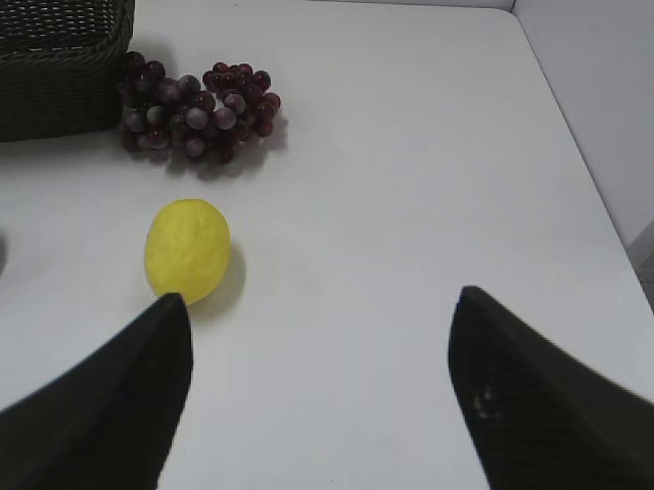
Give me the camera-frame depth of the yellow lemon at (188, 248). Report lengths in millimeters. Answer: The yellow lemon at (188, 248) sits about 332 millimeters away.
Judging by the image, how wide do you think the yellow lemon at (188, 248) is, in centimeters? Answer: About 5.7 centimeters, judging by the image.
